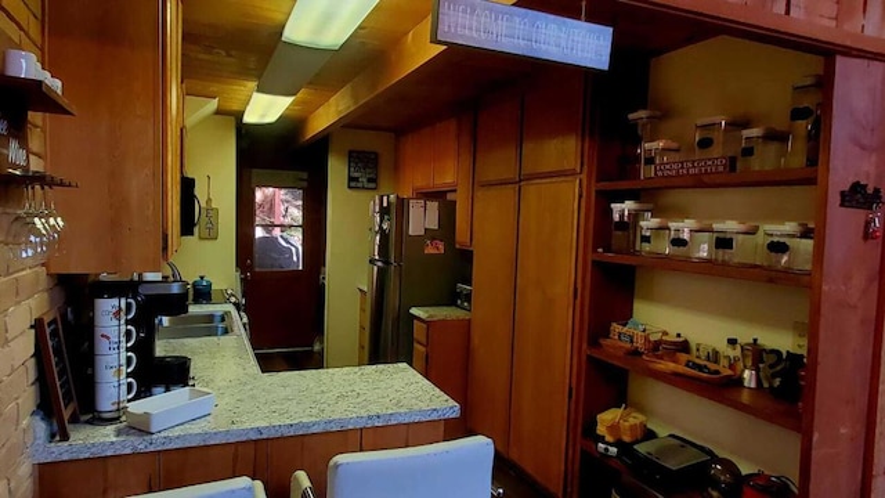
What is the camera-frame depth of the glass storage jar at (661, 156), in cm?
252.7
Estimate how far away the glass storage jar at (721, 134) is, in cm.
228.9
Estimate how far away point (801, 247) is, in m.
1.984
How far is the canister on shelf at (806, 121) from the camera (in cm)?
200.2
